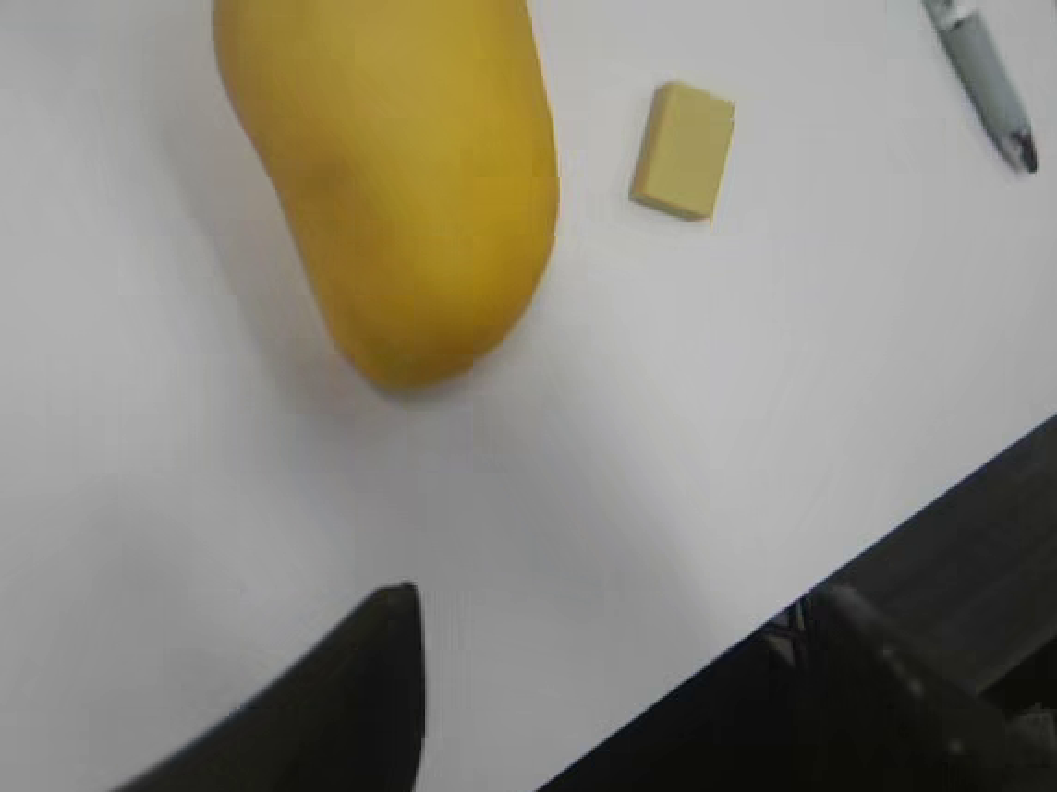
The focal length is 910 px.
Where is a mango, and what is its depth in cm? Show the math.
Location: (392, 185)
Opposite edges: (281, 202), (554, 143)
Span in pixels = √((554 - 281)² + (202 - 143)²) = 279 px
Physical span ≈ 5.8 cm
Distance from the camera = focal length · physical span / span in pixels = 910 · 5.8 / 279 = 18.9 cm
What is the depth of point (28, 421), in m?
0.196
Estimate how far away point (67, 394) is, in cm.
19.9
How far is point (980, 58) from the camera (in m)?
0.280
